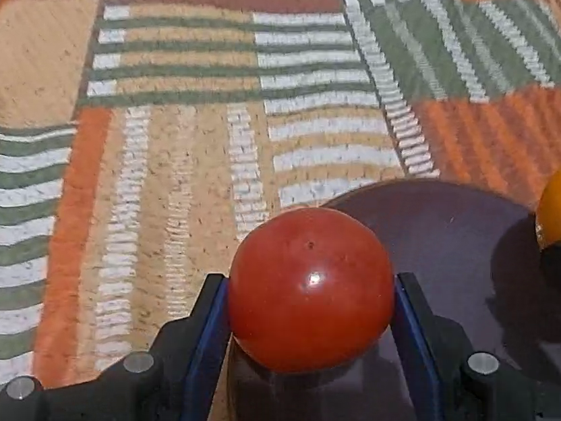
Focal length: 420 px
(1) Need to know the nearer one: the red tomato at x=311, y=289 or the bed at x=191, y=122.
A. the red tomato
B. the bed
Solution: A
